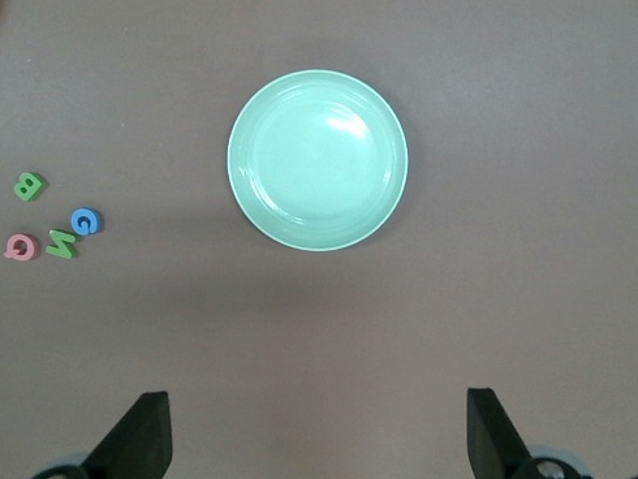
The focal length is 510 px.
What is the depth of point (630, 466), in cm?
62.3
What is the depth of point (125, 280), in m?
0.603
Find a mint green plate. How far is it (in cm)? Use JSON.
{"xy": [318, 145], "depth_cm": 57.1}
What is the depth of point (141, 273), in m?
0.601
